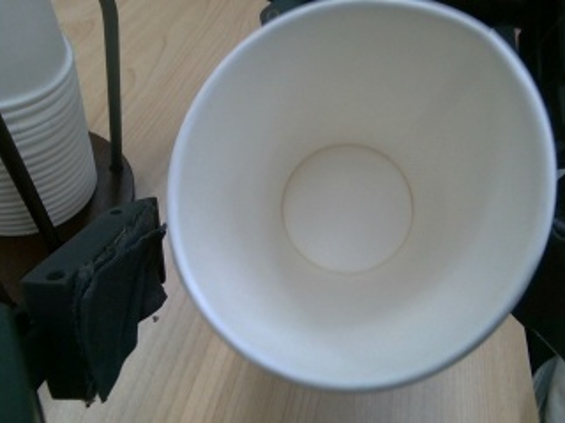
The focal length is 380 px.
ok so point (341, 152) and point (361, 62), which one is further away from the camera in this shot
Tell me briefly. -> I think point (341, 152).
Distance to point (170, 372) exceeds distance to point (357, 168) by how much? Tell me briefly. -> 69 mm behind.
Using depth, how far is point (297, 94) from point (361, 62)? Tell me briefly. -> About 18 mm apart.
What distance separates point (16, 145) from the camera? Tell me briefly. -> The depth is 164 mm.
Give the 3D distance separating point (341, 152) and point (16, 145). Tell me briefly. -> Looks like 139 mm.
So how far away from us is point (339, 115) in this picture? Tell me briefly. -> Estimated at 113 mm.
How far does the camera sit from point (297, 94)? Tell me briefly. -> That's 103 mm.
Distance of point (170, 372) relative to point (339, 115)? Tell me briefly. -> Approximately 156 mm.
